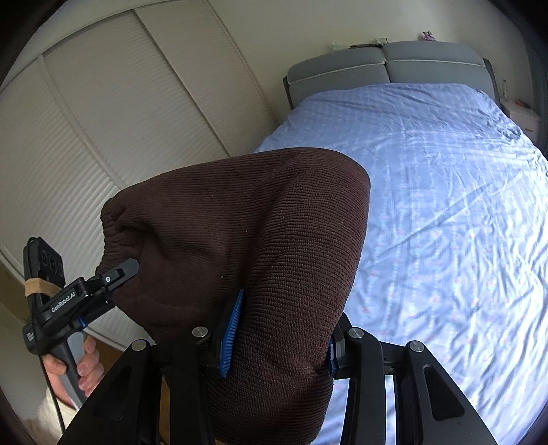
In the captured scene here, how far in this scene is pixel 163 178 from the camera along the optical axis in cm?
18.0

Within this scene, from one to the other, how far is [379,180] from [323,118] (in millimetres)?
785

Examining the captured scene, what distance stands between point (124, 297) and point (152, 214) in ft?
0.294

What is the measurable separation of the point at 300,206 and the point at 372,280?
0.410m

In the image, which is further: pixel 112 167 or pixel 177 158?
pixel 177 158

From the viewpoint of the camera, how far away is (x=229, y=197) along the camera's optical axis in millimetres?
148

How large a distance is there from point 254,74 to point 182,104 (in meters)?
1.042

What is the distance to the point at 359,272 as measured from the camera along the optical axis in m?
0.473

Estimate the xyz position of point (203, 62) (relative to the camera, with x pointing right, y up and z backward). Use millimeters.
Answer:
(-682, 1598, -1384)

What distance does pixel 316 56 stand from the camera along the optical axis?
57.43 inches

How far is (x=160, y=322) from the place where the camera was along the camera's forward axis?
0.143 meters

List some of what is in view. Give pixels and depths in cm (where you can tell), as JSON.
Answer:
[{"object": "grey headboard", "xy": [387, 65]}, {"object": "blue sheet", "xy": [445, 205], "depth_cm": 45.8}]

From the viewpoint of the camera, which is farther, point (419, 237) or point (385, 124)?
point (385, 124)

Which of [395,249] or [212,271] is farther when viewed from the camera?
[395,249]

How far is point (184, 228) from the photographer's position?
0.158m

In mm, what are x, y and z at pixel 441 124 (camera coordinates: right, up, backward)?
(771, 529, -681)

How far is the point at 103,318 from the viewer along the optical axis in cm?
95.6

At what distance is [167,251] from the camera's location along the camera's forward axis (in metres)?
0.165
